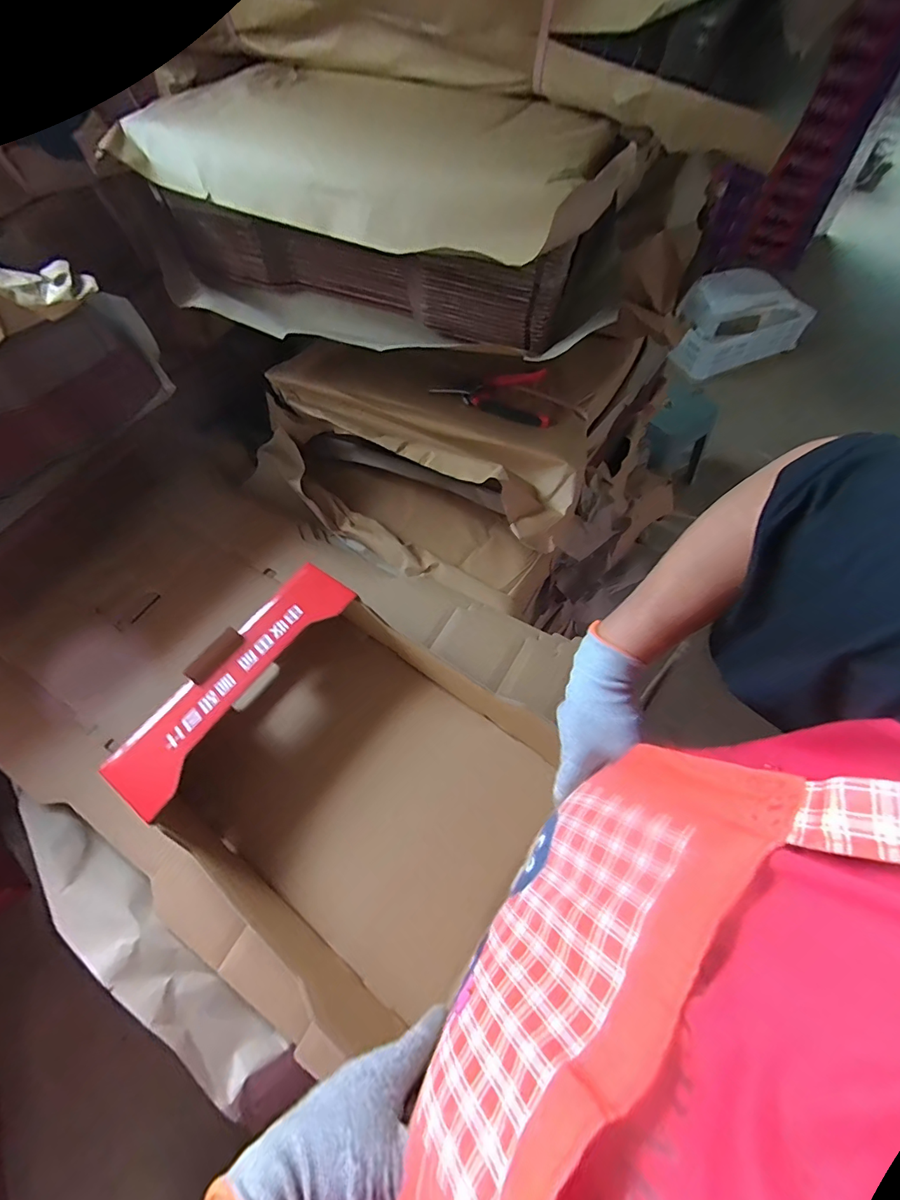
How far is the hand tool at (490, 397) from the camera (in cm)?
64.6
